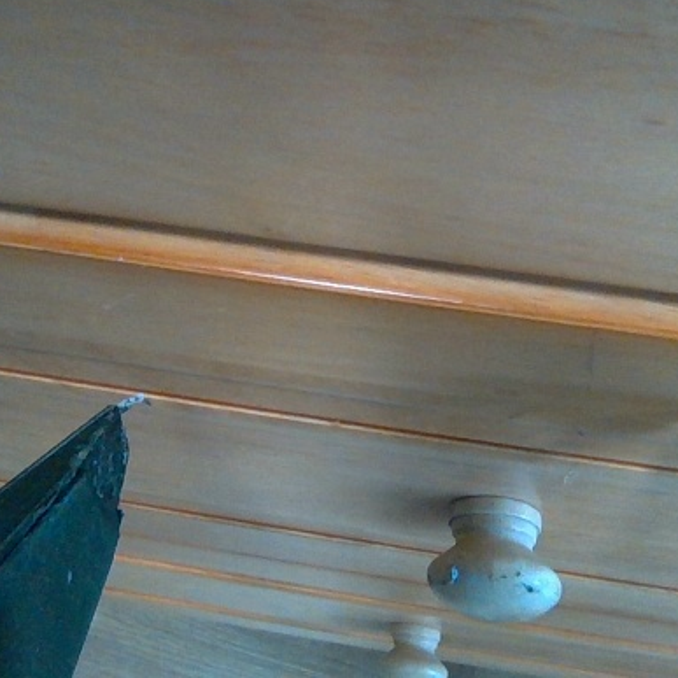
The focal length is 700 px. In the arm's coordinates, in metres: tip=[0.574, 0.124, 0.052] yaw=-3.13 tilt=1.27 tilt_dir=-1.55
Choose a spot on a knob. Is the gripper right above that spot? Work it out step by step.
Knob: at (493, 563)
Where the gripper would land: (395, 422)
Gap right in the image ~ 0.020 m
Gap up in the image ~ -0.006 m
Image right, in the arm's axes = (cos(yaw), sin(yaw)) = (cos(-3.13), sin(-3.13)) = (-1.000, -0.012)
Image up, in the arm's axes = (-sin(yaw), cos(yaw)) = (0.012, -1.000)
Move = gap right * image right + gap up * image up = 0.020 * (-1.000, -0.012) + (-0.006) * (0.012, -1.000) = (-0.020, 0.006) m
Target = tip + move = (0.574, 0.124) + (-0.020, 0.006) = (0.554, 0.130) m
Length of the move = sqrt((-0.020)**2 + 0.006**2) = 0.021 m
Lined up (within 0.02 m)? 0.021 >= 0.02, so no
